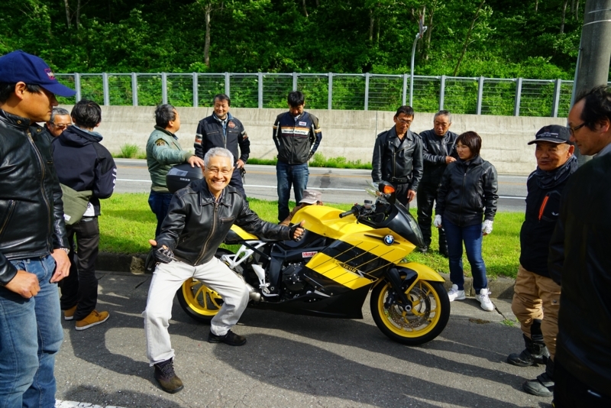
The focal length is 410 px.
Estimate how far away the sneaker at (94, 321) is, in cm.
331.9
